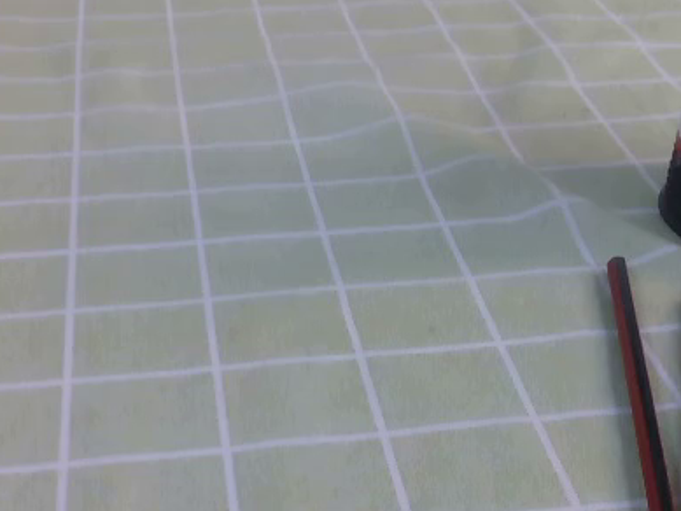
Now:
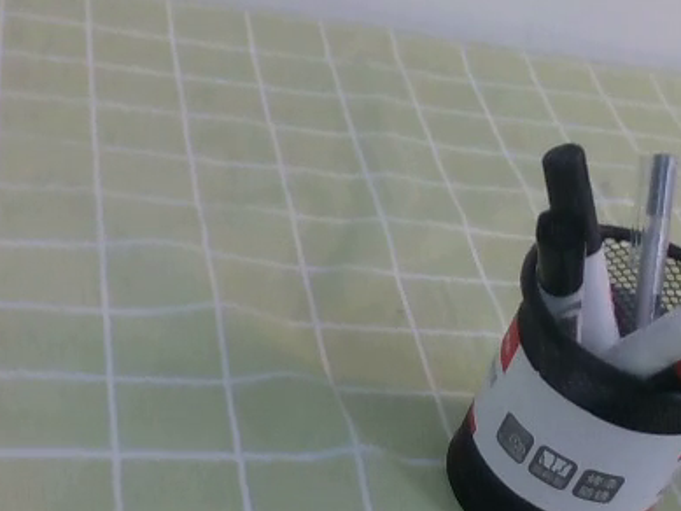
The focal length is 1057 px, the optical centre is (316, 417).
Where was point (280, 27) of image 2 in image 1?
out of view
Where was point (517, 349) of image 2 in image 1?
out of view
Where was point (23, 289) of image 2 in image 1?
[218, 133]
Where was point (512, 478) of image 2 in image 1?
out of view
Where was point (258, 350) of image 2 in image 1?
[446, 150]
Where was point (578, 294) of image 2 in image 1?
out of view
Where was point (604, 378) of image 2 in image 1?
out of view
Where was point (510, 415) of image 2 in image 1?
out of view
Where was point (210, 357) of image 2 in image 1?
[401, 159]
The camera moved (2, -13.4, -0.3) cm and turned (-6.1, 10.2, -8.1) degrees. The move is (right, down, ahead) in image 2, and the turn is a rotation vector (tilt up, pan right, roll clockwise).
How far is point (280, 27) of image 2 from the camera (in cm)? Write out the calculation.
Match in image 1: out of view, so can't triangulate
Estimated depth ≈ 66.7 cm
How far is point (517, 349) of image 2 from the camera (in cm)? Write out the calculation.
Match in image 1: out of view, so can't triangulate
Estimated depth ≈ 37.7 cm
